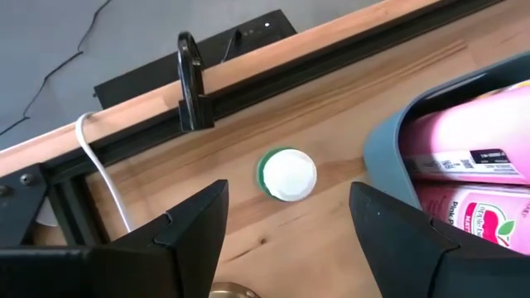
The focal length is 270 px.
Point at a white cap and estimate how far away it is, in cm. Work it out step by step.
Position in the image: (286, 173)
Edges: (286, 147), (286, 201)
Size in the image = 201 - 147 = 54 px
True size ≈ 2.7 cm
Distance from the camera = focal length · true size / size in the image = 270 · 2.7 / 54 = 13.5 cm
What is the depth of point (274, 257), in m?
0.231
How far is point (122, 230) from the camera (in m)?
0.223
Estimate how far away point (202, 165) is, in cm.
23.1
